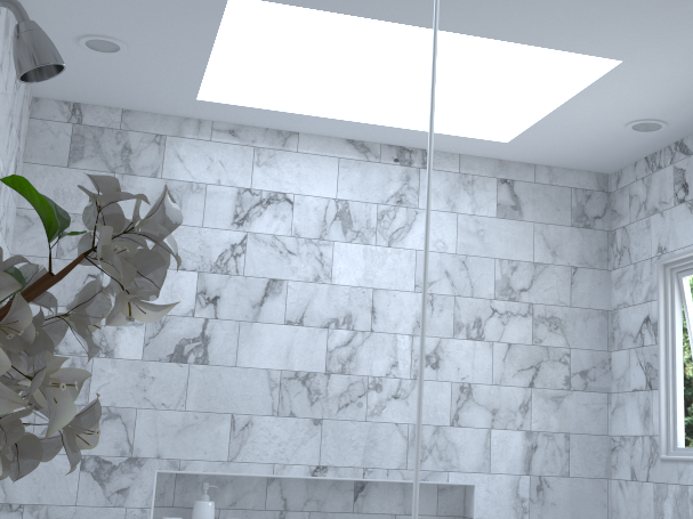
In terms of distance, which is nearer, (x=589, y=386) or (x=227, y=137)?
(x=589, y=386)

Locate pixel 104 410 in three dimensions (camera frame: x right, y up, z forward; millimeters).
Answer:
(-1308, -813, 5608)

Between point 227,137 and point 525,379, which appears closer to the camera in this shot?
point 525,379

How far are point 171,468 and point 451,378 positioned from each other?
62.8 inches

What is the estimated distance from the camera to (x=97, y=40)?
611cm

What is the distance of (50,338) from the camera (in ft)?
2.69

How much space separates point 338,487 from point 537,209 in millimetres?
2155

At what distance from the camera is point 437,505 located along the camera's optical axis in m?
5.41

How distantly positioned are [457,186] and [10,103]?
107 inches

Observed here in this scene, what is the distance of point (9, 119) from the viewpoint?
5.91m

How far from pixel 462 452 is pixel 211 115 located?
2651mm

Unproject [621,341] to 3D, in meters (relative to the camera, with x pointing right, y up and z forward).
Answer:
(1.60, -0.48, 5.83)

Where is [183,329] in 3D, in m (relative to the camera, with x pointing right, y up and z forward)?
(-0.93, -0.39, 5.86)

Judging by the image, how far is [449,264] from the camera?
6116 millimetres

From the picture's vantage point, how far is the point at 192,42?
19.9ft

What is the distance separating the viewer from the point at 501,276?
6087 mm

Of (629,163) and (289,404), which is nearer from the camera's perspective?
(289,404)

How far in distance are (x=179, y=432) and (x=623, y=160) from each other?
3.18m

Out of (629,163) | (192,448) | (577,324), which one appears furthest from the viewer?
(629,163)

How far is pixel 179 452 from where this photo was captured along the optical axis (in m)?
5.48

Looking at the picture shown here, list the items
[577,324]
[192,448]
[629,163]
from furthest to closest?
[629,163]
[577,324]
[192,448]

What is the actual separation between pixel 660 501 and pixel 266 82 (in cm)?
343

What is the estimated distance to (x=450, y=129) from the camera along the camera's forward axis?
6.37 metres
